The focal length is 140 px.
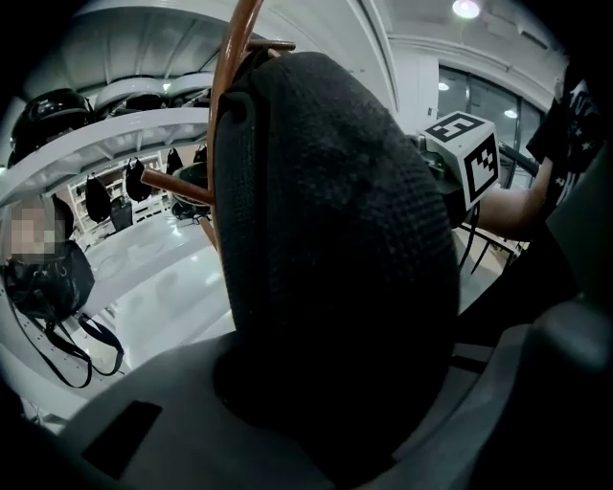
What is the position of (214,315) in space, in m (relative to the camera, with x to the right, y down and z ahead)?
(-0.482, 0.367, 0.626)

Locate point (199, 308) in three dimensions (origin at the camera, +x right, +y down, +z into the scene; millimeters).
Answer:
(-572, 341, 625)

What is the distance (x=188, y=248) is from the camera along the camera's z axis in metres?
0.439

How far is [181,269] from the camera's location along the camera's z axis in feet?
2.663

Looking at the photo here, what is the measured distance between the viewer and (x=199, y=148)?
0.759 m

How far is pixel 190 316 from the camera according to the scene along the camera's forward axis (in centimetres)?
57.6

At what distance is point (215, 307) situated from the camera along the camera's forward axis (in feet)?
2.160

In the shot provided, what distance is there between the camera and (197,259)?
91.5cm

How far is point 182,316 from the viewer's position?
56.3 cm

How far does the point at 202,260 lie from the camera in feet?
3.007

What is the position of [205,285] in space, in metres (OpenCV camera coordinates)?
(-0.618, 0.250, 0.752)

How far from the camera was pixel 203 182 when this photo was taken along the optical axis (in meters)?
0.518
